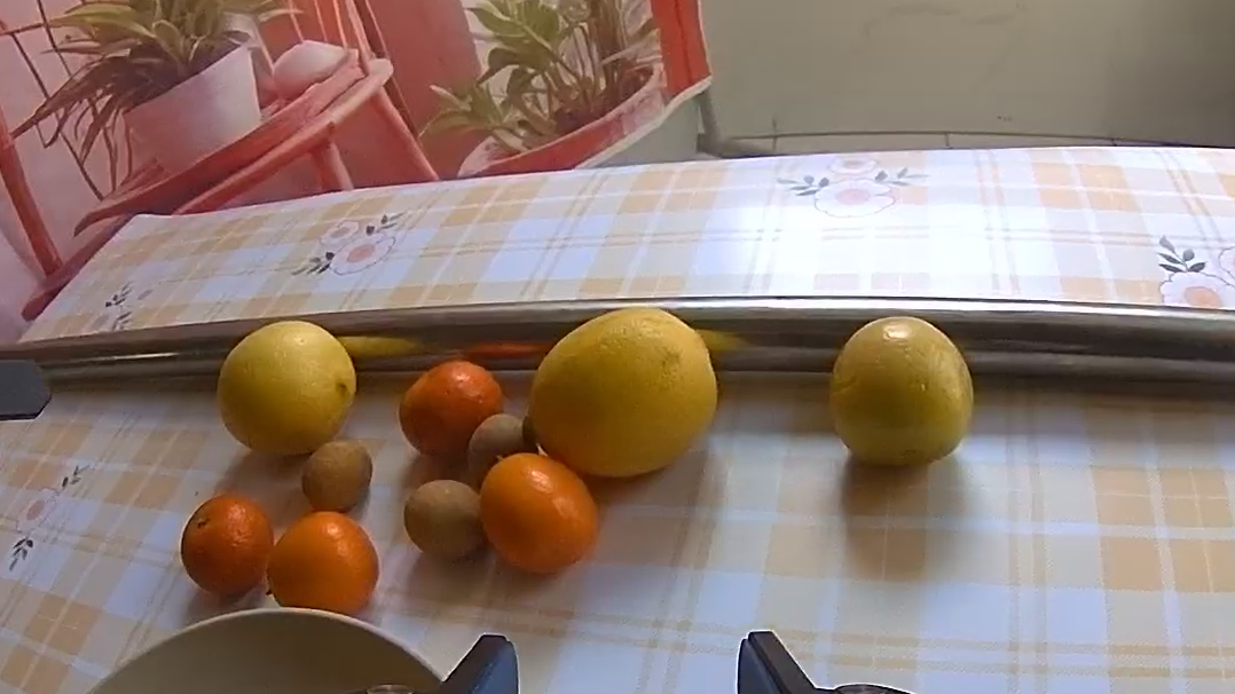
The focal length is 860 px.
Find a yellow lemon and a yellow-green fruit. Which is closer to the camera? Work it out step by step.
Yellow lemon: at (288, 378), depth ≈ 31.9 cm
Yellow-green fruit: at (898, 372), depth ≈ 24.9 cm
Depths: 24.9 < 31.9
Closer: yellow-green fruit
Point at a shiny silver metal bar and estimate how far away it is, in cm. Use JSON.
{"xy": [1083, 347], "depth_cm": 26.5}
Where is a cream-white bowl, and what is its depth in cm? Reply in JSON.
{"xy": [275, 662], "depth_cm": 25.7}
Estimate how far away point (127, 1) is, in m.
0.612
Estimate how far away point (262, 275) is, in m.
0.479
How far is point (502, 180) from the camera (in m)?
0.495
